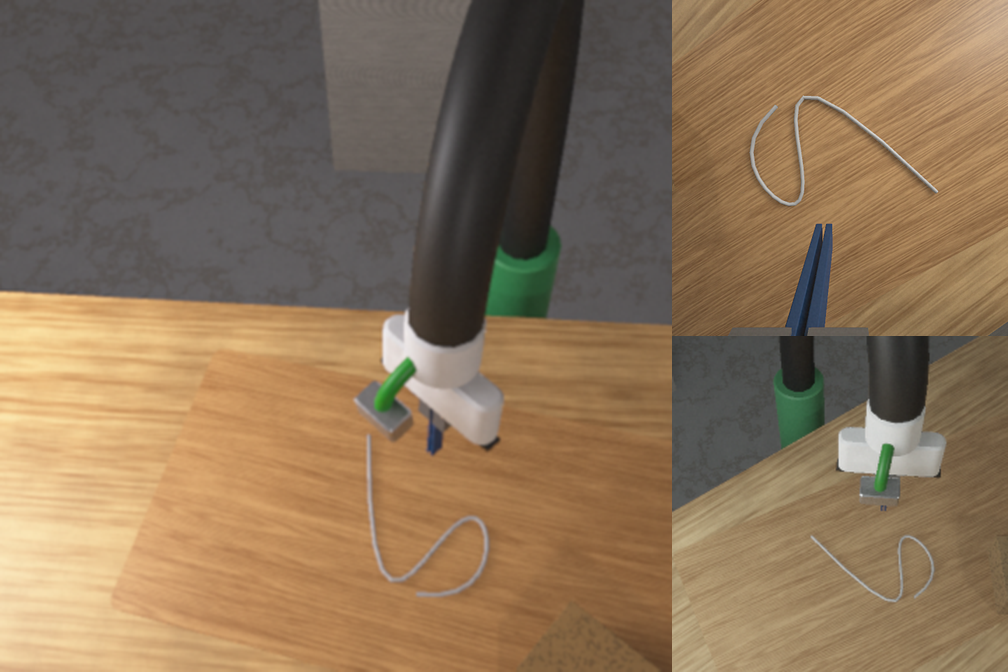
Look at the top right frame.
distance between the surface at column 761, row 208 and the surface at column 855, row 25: 8 inches
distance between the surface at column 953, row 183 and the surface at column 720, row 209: 9 inches
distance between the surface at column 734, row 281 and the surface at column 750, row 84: 8 inches
